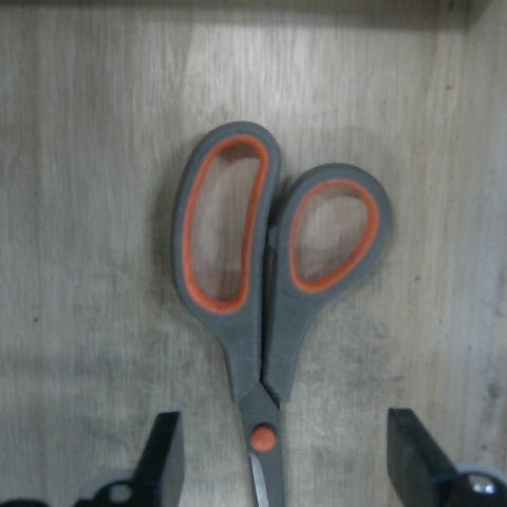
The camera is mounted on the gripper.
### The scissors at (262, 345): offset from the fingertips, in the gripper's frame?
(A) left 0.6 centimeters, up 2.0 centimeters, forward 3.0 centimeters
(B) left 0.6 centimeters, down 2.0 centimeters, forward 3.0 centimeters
(A)

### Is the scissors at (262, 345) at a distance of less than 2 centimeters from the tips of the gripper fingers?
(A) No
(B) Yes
(A)

